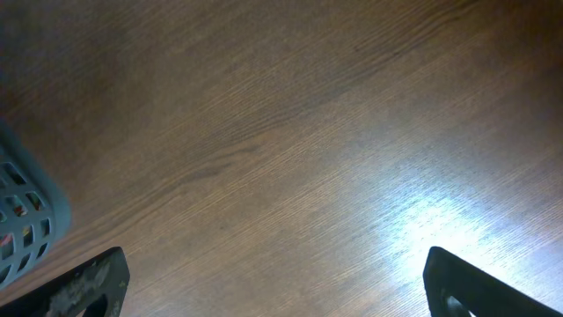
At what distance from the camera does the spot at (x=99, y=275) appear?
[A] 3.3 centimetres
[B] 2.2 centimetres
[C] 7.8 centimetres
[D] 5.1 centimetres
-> [C]
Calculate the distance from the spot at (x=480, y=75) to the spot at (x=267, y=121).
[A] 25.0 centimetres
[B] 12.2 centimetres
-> [A]
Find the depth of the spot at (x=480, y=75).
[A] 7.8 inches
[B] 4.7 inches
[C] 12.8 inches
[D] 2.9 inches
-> [C]
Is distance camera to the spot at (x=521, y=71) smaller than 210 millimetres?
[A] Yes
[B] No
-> [B]
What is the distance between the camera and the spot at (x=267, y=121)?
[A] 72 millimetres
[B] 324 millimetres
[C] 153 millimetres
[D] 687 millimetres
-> [B]
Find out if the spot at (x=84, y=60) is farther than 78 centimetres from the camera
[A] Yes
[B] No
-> [B]
